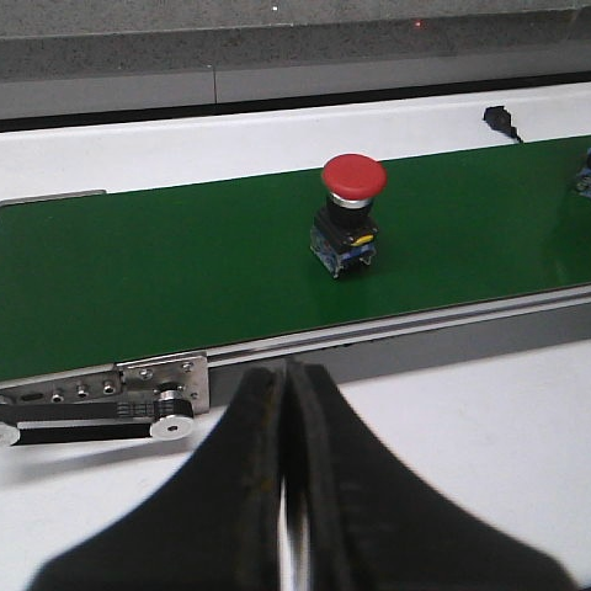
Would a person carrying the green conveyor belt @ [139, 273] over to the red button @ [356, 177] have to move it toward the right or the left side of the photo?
Right

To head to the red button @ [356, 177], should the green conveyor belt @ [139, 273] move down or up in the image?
Up

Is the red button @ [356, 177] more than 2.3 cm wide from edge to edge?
Yes

